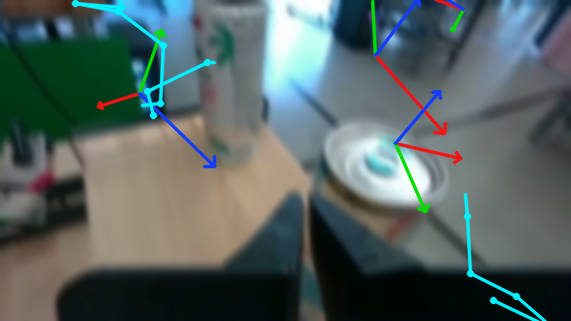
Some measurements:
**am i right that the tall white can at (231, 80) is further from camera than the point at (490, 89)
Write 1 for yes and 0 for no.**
0

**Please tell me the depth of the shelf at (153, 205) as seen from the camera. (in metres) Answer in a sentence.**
The depth is 0.25 m.

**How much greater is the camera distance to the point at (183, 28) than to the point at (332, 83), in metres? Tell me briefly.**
Close to 0.53 m.

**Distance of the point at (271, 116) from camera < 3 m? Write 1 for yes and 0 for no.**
1

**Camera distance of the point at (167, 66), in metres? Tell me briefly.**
About 2.42 m.

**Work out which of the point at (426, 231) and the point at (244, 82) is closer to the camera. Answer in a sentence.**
It looks like the point at (244, 82) is nearer.

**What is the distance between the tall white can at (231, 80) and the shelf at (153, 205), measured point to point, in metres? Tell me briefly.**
0.13 m

